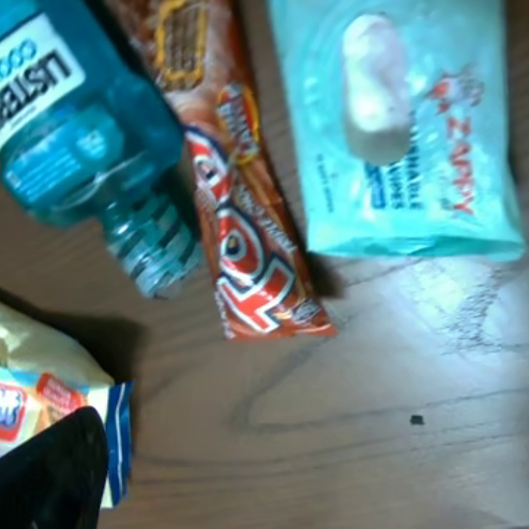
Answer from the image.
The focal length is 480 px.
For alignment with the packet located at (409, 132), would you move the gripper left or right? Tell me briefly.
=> I'm going with right.
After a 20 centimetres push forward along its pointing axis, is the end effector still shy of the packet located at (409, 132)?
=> No
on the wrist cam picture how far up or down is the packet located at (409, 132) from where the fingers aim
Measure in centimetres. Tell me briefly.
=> 4.7 centimetres up relative to the gripper axis.
